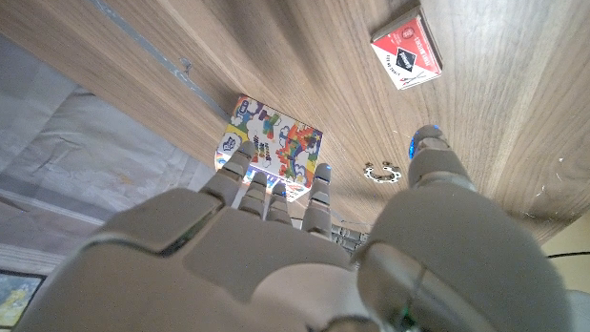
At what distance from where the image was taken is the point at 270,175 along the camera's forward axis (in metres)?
0.276

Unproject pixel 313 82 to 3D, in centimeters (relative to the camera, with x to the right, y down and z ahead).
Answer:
(2.1, -8.6, 24.1)

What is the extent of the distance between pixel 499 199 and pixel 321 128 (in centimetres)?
31.5

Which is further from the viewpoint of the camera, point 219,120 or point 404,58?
point 219,120

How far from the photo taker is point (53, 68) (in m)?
0.381

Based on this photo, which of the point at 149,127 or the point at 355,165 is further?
the point at 149,127

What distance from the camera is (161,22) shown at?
23.2 cm

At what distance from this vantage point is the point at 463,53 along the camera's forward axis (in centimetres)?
17.3

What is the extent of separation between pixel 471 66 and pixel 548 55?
0.045 meters

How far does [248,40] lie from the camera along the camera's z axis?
219 millimetres

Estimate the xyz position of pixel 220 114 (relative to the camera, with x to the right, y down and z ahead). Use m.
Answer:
(-0.123, -0.079, 0.354)

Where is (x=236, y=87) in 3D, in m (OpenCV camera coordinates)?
(-0.077, -0.096, 0.285)

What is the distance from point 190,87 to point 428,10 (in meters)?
0.294

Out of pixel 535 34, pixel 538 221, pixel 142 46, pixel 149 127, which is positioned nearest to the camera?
pixel 535 34

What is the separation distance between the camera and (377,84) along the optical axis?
22.0 cm

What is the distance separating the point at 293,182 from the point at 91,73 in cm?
38.1

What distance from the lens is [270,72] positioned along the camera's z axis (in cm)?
24.9

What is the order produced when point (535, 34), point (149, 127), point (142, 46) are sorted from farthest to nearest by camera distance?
point (149, 127) → point (142, 46) → point (535, 34)

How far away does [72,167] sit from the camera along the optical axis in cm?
38.9

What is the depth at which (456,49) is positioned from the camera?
6.76 inches

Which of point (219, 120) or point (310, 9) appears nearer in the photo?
point (310, 9)

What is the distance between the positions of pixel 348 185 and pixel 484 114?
0.883 ft

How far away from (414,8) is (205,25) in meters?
0.189
